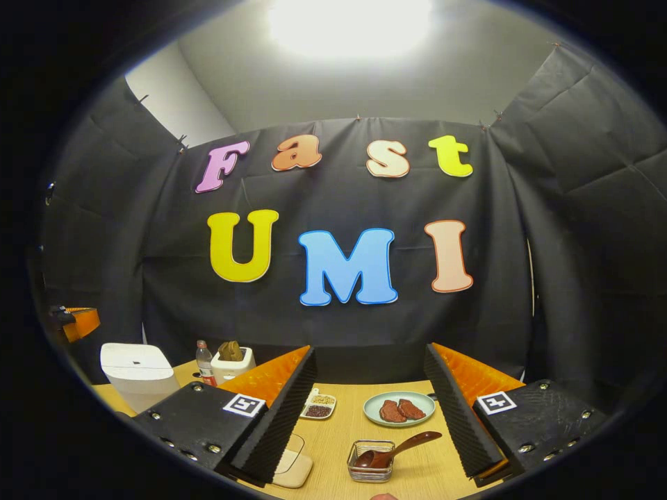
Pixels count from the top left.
Query: I need to know if the spot at pixel (218, 286) is closer than 50 centimetres to the camera.
Result: Nope.
Query: What's the distance between the spot at pixel (437, 418) and the spot at pixel (452, 342)?
Result: 38.8 centimetres.
Query: What's the camera's distance to the spot at pixel (452, 342)?
Result: 68.2 centimetres.
Query: Measure how far the spot at pixel (213, 282) and the spot at pixel (520, 346) are from each other.
Result: 133.3 centimetres.
Query: Which is closer to the camera if you compare the spot at pixel (537, 155) and the spot at pixel (437, 418)?
Result: The spot at pixel (437, 418).
Query: I'd like to know the distance between the spot at pixel (537, 155) and the spot at pixel (218, 286).
Result: 153.2 centimetres.
